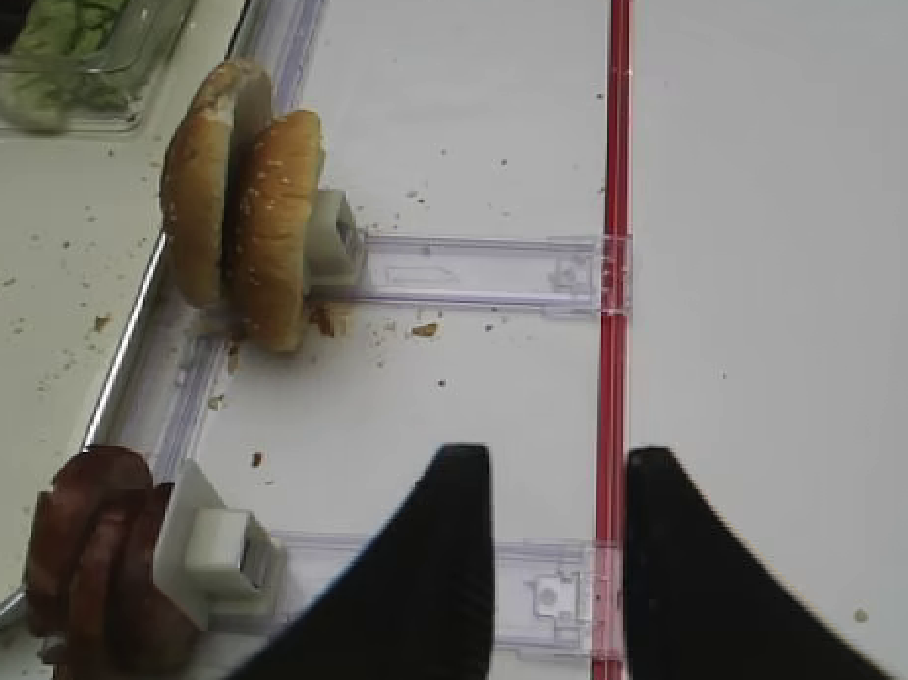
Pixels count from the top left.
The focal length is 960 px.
**Question:** Sideways, where's the thin red strip at column 608, row 673 compared to the fingertips?
**Answer:** 1.7 cm to the right.

**Question:** Estimate the vertical offset, in the end effector's frame, from the end-effector axis to the thin red strip at column 608, row 673.
**Answer:** 17.0 cm down.

**Question:** Question for the scene: gripper goes 30 cm ahead in its facing direction — is the thin red strip at column 608, row 673 still beyond it?
**Answer:** No.

